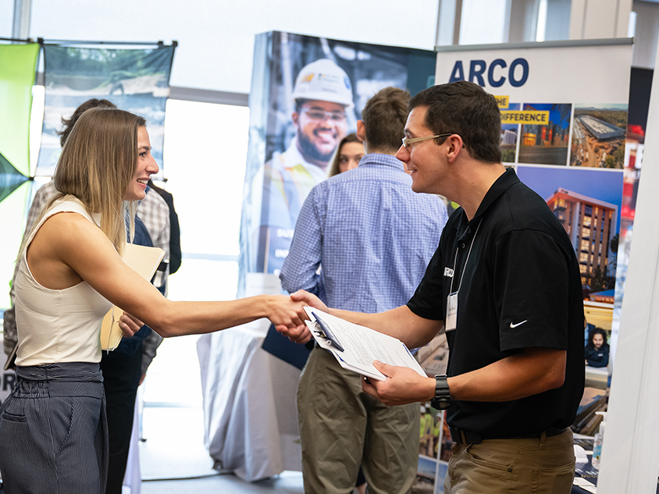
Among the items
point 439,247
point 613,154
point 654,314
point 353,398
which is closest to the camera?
point 654,314

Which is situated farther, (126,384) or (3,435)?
(126,384)

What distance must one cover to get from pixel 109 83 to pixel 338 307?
99.8 inches

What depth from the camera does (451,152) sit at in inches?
68.6

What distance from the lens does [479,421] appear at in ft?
5.34

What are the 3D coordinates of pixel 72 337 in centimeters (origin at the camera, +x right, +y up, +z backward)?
(-59, -21, -170)

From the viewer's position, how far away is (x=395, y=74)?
200 inches

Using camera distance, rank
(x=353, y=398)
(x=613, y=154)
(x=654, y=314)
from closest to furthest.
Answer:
(x=654, y=314) < (x=353, y=398) < (x=613, y=154)

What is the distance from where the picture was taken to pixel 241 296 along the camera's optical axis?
16.2 feet

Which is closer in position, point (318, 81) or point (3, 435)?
point (3, 435)

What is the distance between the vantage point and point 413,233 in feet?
8.96

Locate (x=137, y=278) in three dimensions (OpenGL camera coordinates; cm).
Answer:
(-44, -7, -170)

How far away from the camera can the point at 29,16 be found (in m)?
5.02

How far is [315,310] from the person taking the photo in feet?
5.88

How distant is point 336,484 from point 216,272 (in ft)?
10.8

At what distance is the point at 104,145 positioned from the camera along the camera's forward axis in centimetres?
176

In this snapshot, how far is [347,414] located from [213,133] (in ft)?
11.3

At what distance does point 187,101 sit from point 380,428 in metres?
3.53

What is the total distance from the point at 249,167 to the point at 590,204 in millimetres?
2307

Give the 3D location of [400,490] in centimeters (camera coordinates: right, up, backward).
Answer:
(25, -86, -269)

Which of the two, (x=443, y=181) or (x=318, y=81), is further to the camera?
(x=318, y=81)

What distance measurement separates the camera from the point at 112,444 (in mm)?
2704

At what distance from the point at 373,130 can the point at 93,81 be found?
2.42m
